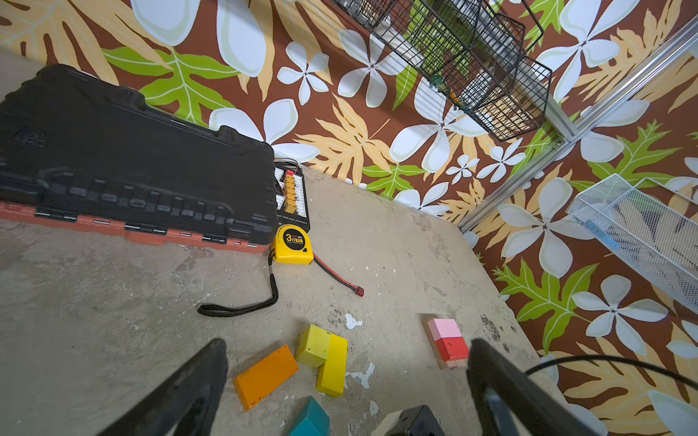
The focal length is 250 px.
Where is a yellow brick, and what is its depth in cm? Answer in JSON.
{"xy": [333, 371], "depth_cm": 28.1}
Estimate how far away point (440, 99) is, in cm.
55.5
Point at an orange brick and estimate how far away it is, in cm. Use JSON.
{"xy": [255, 383], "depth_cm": 23.3}
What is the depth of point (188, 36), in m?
0.39
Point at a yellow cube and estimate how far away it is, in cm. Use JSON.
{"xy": [313, 342], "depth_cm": 27.4}
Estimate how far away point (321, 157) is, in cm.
58.9
